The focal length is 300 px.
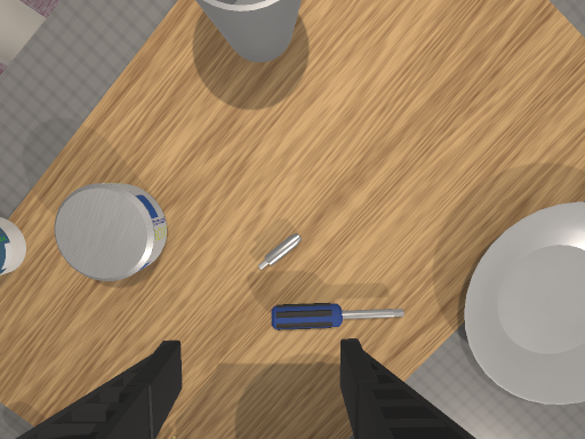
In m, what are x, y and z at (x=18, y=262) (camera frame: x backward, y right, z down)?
(-0.285, -0.261, 0.041)

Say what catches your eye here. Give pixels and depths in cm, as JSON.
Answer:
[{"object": "can", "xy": [110, 230], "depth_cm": 25.1}, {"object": "screwdriver", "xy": [321, 316], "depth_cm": 27.5}, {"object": "plug", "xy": [280, 250], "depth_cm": 27.8}, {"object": "plate", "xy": [533, 306], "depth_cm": 29.4}]

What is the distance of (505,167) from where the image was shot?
0.922 feet

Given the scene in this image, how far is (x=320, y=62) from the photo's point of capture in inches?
10.57

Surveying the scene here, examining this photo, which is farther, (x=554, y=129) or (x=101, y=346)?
(x=101, y=346)

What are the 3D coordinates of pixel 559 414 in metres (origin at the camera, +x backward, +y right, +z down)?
(-0.314, 0.281, 0.205)

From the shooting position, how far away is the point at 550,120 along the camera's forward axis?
276 millimetres

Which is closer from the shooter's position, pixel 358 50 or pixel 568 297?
pixel 358 50

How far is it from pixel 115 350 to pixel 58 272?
0.311 ft

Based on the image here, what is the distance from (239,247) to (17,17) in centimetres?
43.6

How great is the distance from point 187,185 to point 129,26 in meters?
0.15

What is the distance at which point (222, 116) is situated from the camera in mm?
274

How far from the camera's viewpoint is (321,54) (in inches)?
10.54

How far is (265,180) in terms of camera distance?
0.28 meters

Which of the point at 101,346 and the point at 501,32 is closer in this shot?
the point at 501,32

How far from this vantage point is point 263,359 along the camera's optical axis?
303mm

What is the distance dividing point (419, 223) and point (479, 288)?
8.0 centimetres

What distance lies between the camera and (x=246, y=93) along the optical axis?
10.68 inches
